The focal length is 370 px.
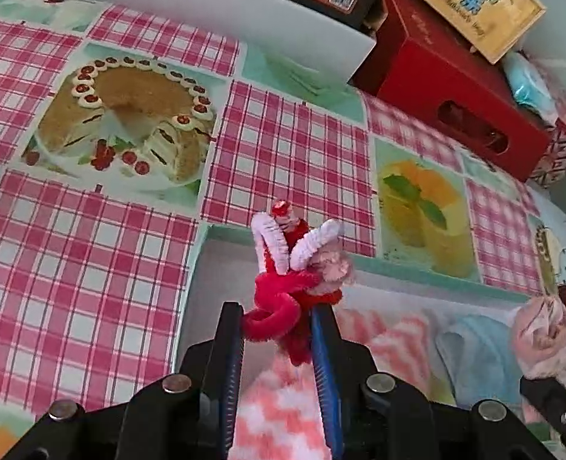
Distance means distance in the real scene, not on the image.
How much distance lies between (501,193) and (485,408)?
383 mm

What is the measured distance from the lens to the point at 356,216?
26.2 centimetres

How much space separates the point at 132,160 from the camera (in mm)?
207

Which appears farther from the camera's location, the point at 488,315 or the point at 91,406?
the point at 488,315

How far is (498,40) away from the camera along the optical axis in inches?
16.47

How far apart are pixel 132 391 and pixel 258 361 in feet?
0.219

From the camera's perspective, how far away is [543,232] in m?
0.391

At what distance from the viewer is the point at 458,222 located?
12.30 inches

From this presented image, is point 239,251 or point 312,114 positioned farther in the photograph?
point 312,114

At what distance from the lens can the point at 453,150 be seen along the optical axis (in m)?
0.365

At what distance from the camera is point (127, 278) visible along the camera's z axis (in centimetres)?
18.0

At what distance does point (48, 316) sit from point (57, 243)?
1.58 inches

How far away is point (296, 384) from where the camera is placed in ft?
0.498

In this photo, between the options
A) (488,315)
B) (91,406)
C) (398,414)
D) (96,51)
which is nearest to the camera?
(398,414)

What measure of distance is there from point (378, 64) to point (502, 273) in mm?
279

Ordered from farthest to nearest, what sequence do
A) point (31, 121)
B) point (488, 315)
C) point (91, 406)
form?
point (488, 315) → point (31, 121) → point (91, 406)

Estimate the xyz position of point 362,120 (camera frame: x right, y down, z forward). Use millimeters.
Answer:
(71, -95, 311)

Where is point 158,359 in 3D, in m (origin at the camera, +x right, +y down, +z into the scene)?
(-0.060, 0.064, 0.168)

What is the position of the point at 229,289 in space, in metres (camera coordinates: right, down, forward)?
(-0.029, 0.032, 0.196)

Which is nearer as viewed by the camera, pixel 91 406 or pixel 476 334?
pixel 91 406

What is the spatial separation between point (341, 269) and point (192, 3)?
0.999 feet

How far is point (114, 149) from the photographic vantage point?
205mm

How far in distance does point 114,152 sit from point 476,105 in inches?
17.49
